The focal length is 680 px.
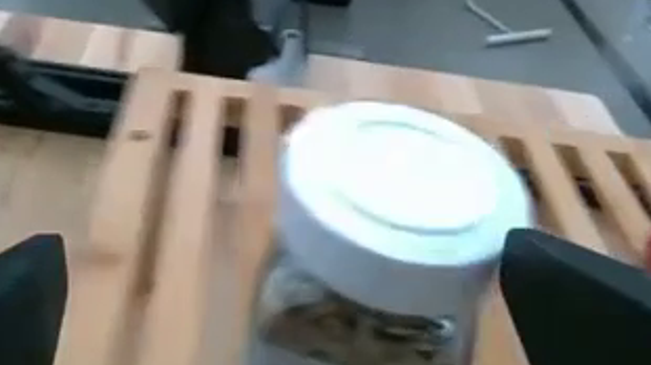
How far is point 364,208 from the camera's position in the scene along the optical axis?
0.112 m

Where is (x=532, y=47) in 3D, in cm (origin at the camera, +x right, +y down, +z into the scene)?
(76.4, -51.0, 268.8)

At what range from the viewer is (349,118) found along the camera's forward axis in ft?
0.425

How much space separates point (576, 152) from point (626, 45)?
9.100 feet

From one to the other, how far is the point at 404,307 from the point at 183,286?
12.8cm

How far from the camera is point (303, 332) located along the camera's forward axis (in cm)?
12.6

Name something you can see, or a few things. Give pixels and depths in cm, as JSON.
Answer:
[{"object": "jar", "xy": [372, 303], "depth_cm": 11.5}]

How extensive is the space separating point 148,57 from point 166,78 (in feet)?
1.108

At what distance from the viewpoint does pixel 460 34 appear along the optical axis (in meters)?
2.648

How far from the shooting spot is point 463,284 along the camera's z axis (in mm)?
114

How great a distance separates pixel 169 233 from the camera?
243 mm

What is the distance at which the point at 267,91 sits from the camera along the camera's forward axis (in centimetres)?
33.5

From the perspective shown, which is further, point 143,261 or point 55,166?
point 55,166

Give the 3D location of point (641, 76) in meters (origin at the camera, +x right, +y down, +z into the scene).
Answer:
(1.142, -0.391, 2.680)

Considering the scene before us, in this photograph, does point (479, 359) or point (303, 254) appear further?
point (479, 359)

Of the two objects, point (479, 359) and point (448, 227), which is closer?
point (448, 227)

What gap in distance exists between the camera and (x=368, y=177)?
0.117 metres

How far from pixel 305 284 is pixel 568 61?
2.719 m
